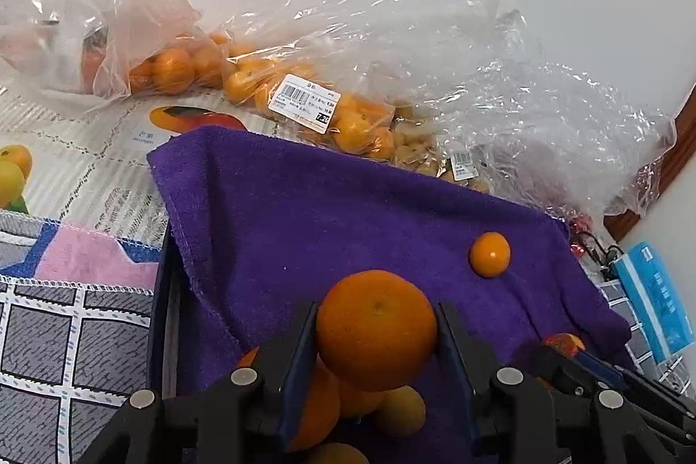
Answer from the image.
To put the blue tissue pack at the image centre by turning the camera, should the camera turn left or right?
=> Right.
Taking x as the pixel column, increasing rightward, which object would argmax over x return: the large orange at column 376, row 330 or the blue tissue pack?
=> The blue tissue pack.
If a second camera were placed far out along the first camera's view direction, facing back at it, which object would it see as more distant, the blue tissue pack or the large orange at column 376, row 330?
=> The large orange.
